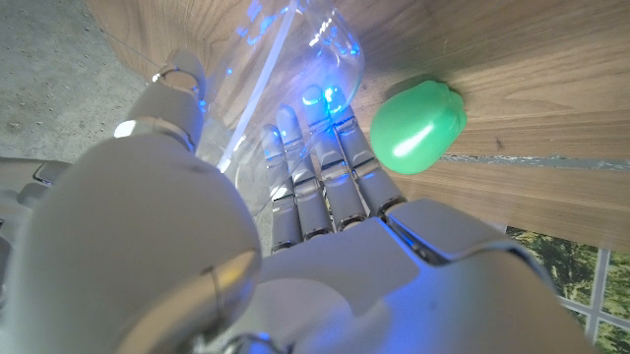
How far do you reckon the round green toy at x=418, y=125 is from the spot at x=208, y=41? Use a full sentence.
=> As the crow flies, the round green toy at x=418, y=125 to the spot at x=208, y=41 is 28.9 centimeters.
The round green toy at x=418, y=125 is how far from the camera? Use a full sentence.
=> Measured from the camera, the round green toy at x=418, y=125 is 17.7 centimeters away.
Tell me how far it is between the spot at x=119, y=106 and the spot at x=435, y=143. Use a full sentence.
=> The vector from the spot at x=119, y=106 to the spot at x=435, y=143 has a length of 82.8 centimeters.
